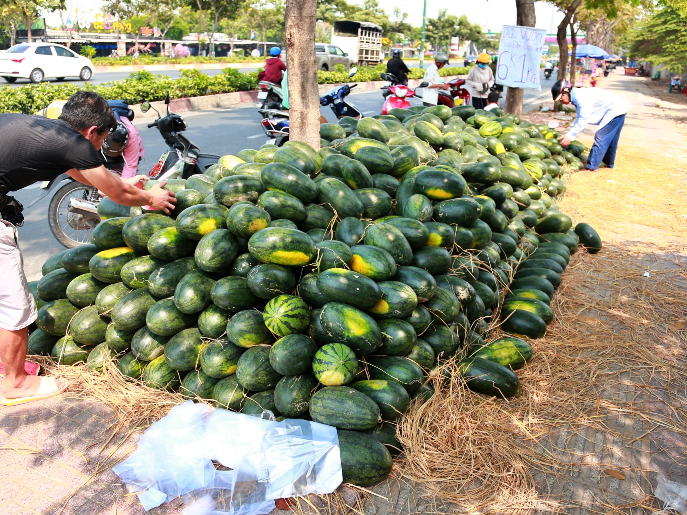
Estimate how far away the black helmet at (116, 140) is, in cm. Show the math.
Edges: (125, 126), (104, 155)
Physical size ~ 37.1 cm
Apparent size = sqrt((125 - 104)**2 + (155 - 126)**2) = 36 px
Focal length ~ 510 px
Depth = focal length * physical size / apparent size = 510 * 37.1 / 36 = 525.6 cm
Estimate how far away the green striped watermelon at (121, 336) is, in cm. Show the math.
Edges: (105, 332), (130, 343)
Physical size ~ 18.0 cm
Apparent size = sqrt((130 - 105)**2 + (343 - 332)**2) = 27 px
Depth = focal length * physical size / apparent size = 510 * 18.0 / 27 = 340.0 cm
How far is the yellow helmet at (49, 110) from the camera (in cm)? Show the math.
Edges: (36, 114), (67, 101)
Physical size ~ 31.9 cm
Apparent size = sqrt((67 - 36)**2 + (114 - 101)**2) = 34 px
Depth = focal length * physical size / apparent size = 510 * 31.9 / 34 = 478.5 cm
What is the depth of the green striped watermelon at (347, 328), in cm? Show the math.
Edges: (321, 311), (381, 343)
Physical size ~ 36.6 cm
Apparent size = sqrt((381 - 321)**2 + (343 - 311)**2) = 68 px
Depth = focal length * physical size / apparent size = 510 * 36.6 / 68 = 274.5 cm
